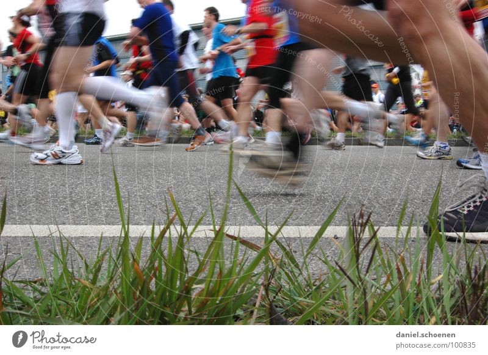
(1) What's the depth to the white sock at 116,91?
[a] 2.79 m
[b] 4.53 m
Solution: [b] 4.53 m
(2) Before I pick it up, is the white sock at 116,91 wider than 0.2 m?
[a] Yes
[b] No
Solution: [b] No
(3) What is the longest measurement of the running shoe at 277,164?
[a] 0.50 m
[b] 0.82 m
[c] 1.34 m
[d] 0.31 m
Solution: [d] 0.31 m
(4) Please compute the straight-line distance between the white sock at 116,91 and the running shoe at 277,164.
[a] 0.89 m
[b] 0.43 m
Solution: [a] 0.89 m
